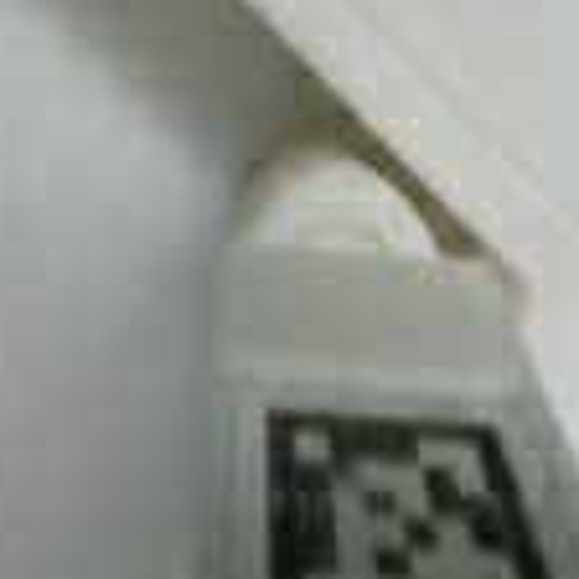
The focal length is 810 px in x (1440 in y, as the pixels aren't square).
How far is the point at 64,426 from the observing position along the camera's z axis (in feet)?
0.421

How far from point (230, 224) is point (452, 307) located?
0.042m

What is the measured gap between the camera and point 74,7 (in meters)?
0.123

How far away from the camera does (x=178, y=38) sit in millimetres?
124

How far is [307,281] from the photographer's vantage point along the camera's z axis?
0.095 metres

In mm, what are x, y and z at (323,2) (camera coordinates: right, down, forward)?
(4, -20, 100)

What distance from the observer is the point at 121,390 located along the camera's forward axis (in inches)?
5.06

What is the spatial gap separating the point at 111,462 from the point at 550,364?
67 millimetres

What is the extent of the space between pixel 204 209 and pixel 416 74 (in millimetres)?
39

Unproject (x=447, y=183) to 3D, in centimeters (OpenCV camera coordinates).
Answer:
(2.0, -0.8, 10.3)

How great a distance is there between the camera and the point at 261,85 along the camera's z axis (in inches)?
4.95

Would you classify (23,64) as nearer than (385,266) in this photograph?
No

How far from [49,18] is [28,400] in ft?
0.108

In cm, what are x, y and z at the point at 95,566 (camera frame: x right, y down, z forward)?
(-3.1, 2.5, 13.1)

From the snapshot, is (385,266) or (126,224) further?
(126,224)

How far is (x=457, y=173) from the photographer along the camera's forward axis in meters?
0.103

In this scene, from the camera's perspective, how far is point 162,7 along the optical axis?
0.407 feet

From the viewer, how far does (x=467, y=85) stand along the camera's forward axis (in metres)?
0.102

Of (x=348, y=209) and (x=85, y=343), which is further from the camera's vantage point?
(x=85, y=343)
